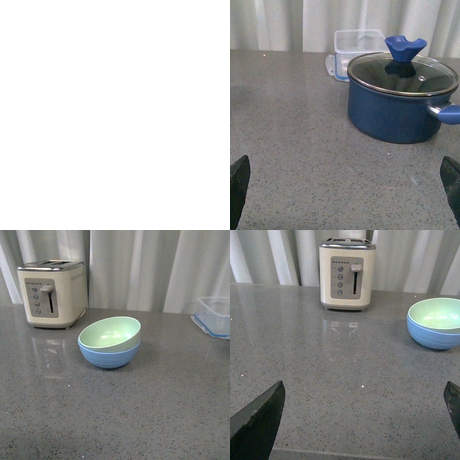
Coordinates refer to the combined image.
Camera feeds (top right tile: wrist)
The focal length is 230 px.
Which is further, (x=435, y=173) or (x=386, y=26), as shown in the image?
(x=386, y=26)

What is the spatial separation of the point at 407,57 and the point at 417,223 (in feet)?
0.722

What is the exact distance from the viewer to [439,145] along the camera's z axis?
0.358m

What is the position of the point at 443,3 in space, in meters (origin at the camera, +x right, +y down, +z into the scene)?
(0.280, -0.319, 0.679)

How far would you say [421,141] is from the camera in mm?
363

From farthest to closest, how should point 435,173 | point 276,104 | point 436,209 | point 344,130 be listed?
point 276,104 > point 344,130 > point 435,173 > point 436,209

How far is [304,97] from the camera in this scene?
0.470 meters

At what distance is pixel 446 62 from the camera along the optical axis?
710 millimetres

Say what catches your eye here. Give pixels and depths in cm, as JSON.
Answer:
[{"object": "dark navy pot", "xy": [401, 98], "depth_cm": 30.6}]

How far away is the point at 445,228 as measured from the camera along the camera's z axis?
245 mm

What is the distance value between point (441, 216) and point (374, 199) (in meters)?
0.071

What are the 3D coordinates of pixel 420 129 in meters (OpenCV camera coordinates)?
(0.105, 0.020, 0.340)

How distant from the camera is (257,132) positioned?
359 mm

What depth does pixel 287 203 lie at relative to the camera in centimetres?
25.4

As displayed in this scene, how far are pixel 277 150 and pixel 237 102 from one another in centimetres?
17.9

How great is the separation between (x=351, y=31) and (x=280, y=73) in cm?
26.2

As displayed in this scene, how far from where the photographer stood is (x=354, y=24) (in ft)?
2.290

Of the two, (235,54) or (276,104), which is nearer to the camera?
(276,104)
